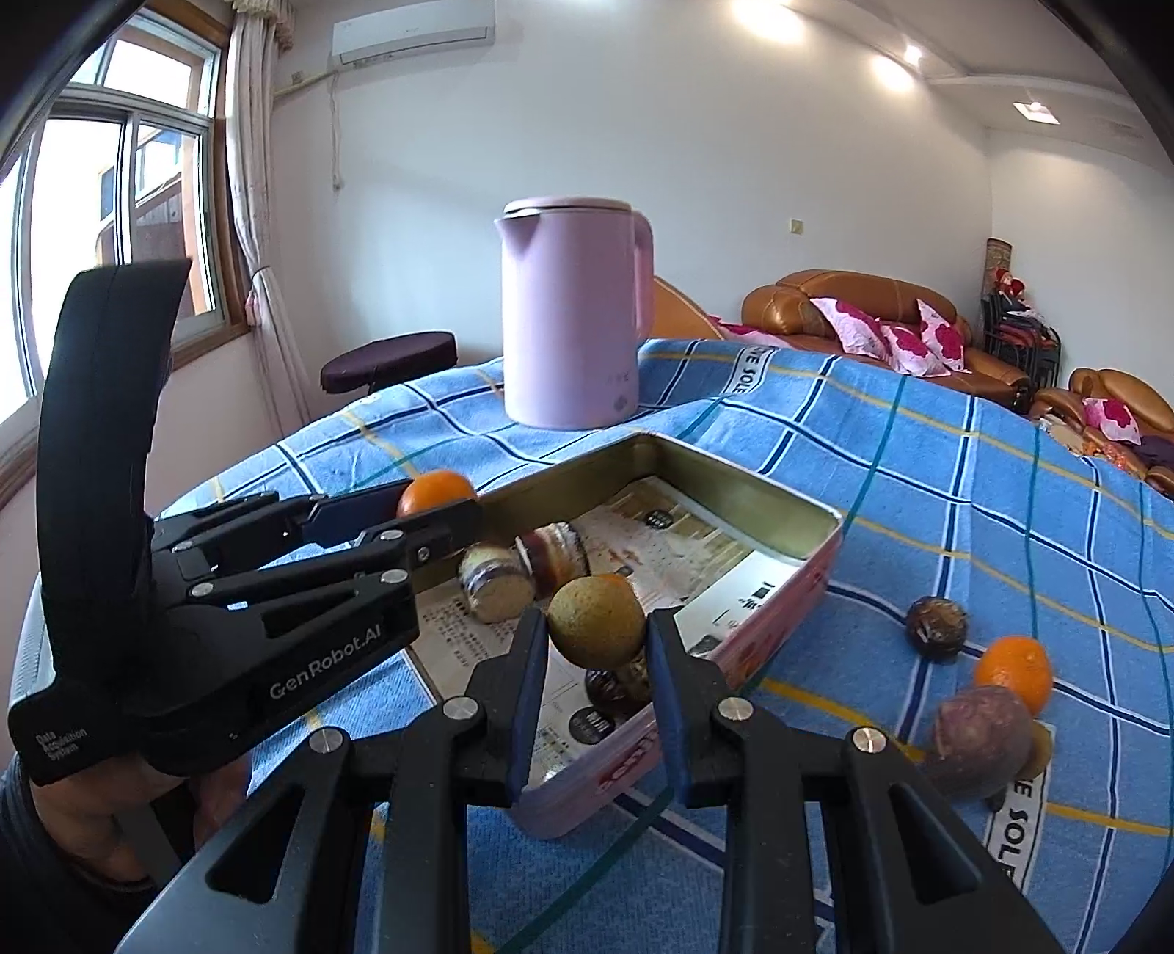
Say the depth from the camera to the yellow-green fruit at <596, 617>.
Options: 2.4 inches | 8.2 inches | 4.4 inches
4.4 inches

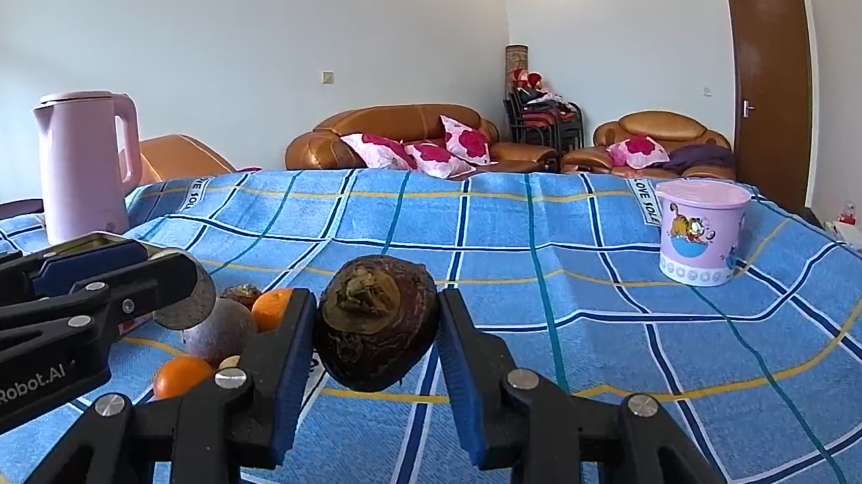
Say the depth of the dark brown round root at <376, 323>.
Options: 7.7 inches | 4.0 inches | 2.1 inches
4.0 inches

